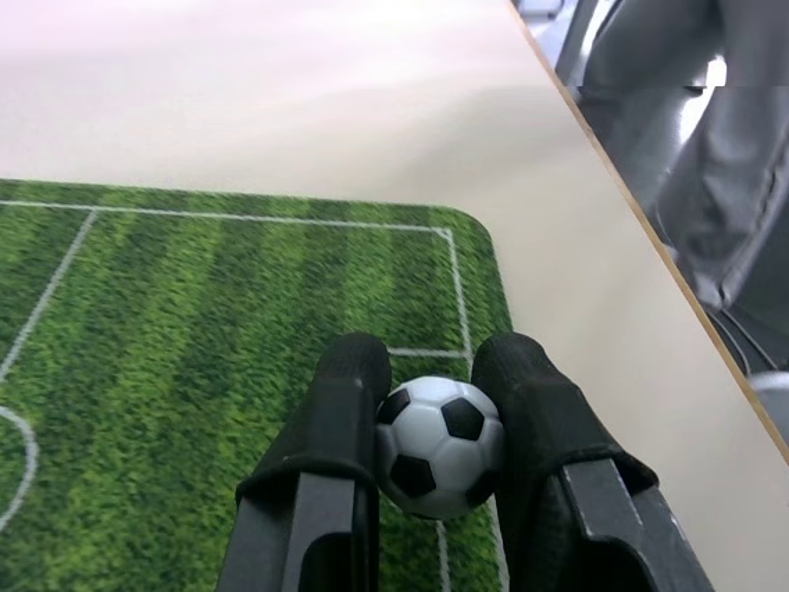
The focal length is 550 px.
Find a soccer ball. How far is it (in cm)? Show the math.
Location: (439, 430)
Edges: (441, 378), (441, 519)
Size in pixels = 519 − 378 = 141 px
Real size ≈ 2.1 cm
Depth = focal length × real size ÷ size in pixels = 550 × 2.1 ÷ 141 = 8.2 cm
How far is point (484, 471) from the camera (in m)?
0.08
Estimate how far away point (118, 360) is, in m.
0.13
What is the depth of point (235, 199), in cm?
17.6
